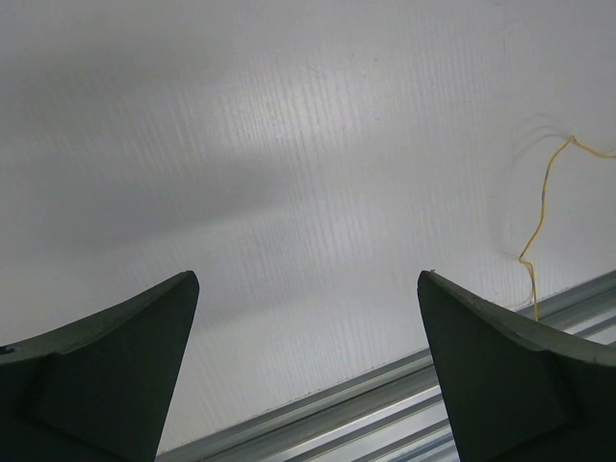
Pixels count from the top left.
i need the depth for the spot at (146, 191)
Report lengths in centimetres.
20.4 cm.
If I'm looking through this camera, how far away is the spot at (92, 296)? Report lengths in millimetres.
214 mm.
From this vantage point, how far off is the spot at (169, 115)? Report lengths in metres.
0.196 m.
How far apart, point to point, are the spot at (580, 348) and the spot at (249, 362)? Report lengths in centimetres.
20.9 cm.
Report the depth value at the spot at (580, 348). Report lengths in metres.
0.073 m.
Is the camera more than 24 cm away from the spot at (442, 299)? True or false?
False.
